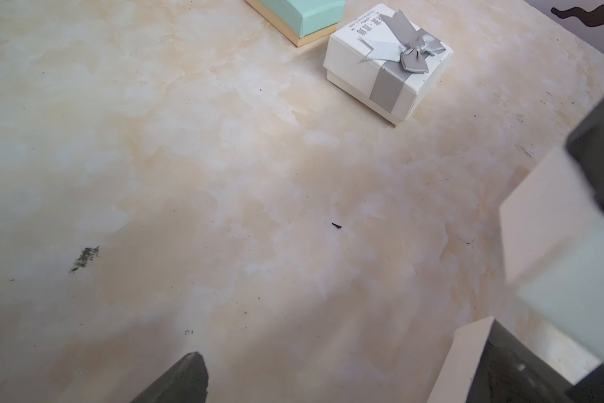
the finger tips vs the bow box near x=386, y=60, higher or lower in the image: Lower
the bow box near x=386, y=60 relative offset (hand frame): Right by 0.029 m, then up by 0.077 m, then forward by 0.166 m
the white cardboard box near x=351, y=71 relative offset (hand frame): Right by 0.005 m, then up by 0.069 m, then forward by 0.173 m
